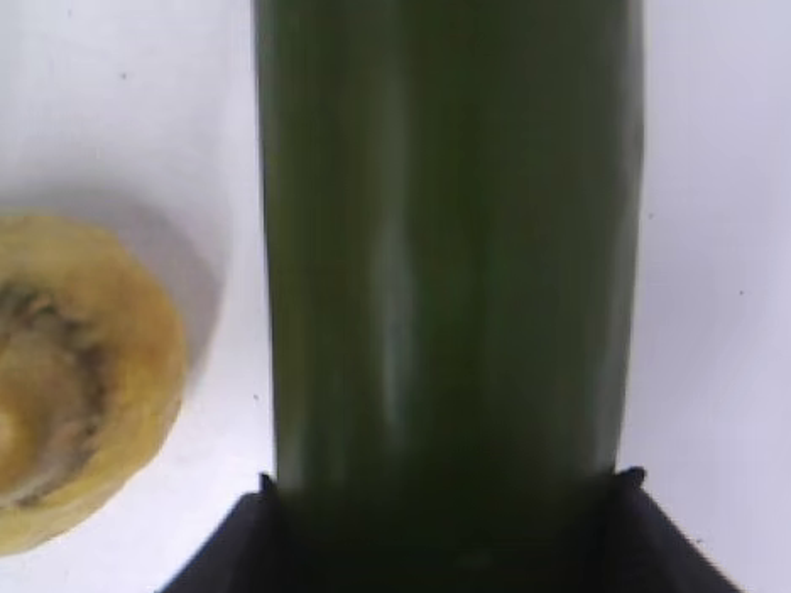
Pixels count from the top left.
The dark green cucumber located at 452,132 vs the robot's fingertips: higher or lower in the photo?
Higher

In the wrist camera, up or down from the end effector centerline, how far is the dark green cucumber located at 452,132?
Up by 59 millimetres

